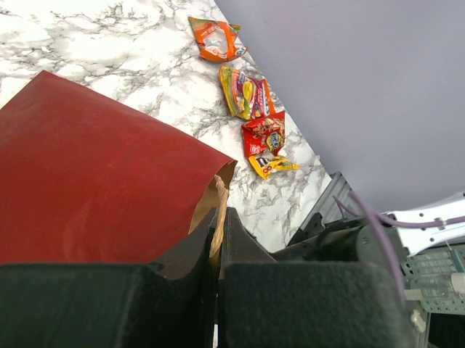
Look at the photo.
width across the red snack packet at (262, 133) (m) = 0.101
